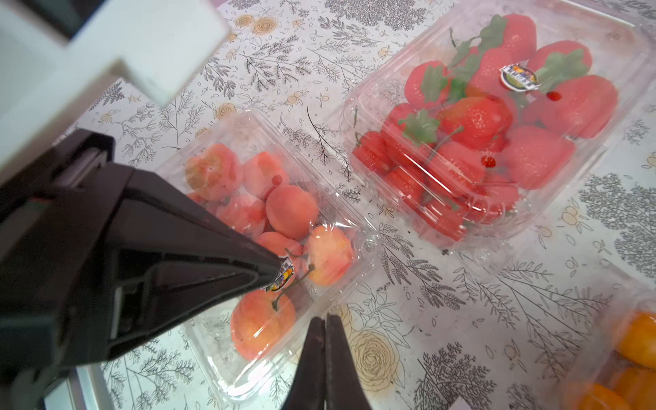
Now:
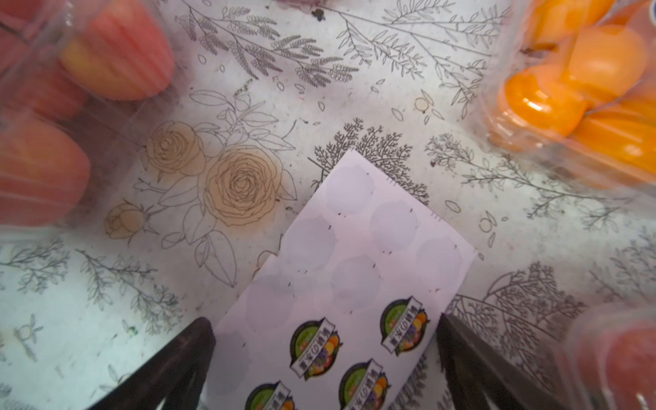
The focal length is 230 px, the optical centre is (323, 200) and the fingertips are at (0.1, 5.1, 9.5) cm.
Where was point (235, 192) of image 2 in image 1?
[366, 363]
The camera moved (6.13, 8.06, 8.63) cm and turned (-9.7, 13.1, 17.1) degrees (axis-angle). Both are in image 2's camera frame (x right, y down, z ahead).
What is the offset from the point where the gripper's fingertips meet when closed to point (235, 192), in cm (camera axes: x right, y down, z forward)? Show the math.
Same point in image 1: (366, 363)
Lens distortion: small
Corrected for the turn = (366, 363) rotated by (9.7, -13.1, -17.1) degrees = (347, 297)
Parallax in x = 347 - 235 = 112 px
Pixels from centre = 347 - 323 = 24 px
Depth = (focal length × move right - pixels from centre × move ahead) / parallax = (230 × 6.13 - 24 × 8.63) / 112 = (1409.9 - 207.12) / 112 = 1202.78 / 112 = 10.7 cm
Right of the camera = (x - centre x) × depth / focal length = (235 - 323) × 10.7 / 230 = -4.1 cm
Down from the camera = (y - centre y) × depth / focal length = (192 - 200) × 10.7 / 230 = -0.4 cm
From the fingertips = (right, down, depth) - fingertips = (-4.1, -0.4, 10.7) - (0.1, 5.1, 9.5) = (-4.2, -5.5, 1.2) cm
Between the fingers? no
